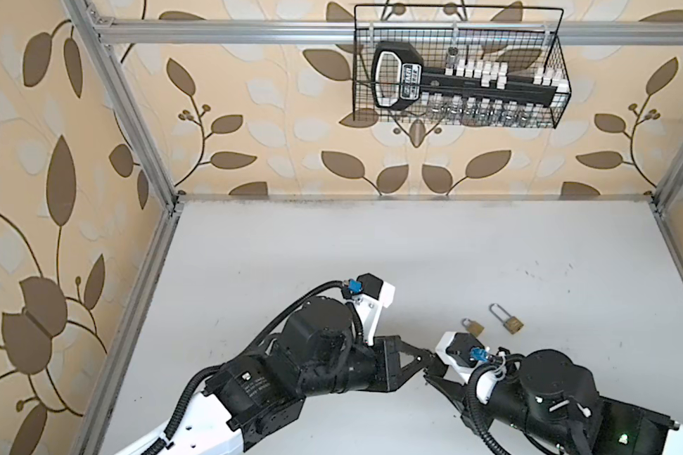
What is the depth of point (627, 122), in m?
1.106
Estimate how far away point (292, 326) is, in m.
0.540
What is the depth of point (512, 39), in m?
0.927
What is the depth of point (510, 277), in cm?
109.1
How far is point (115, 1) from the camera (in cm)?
92.5
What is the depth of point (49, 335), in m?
0.848
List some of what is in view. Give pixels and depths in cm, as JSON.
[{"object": "brass padlock long shackle", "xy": [513, 324], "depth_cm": 100.6}, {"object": "socket set black holder", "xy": [477, 84], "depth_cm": 83.9}]
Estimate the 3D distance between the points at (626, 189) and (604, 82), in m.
0.324
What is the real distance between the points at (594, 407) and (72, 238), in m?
0.868
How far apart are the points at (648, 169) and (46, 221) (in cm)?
122.8
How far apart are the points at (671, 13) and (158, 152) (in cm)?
107.5
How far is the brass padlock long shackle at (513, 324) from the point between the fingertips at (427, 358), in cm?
35.9
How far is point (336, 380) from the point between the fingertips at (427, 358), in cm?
15.5
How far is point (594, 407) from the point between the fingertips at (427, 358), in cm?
22.3
